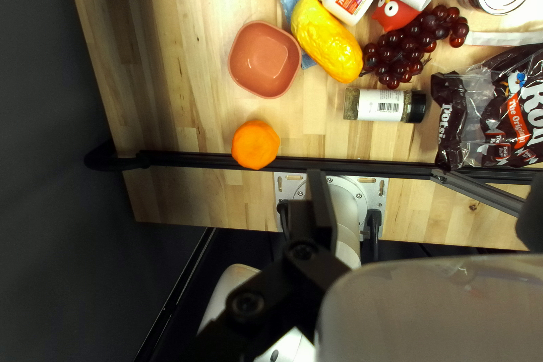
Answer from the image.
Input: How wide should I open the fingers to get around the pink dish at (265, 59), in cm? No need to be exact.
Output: 9 cm
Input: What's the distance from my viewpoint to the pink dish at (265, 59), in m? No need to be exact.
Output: 0.50 m
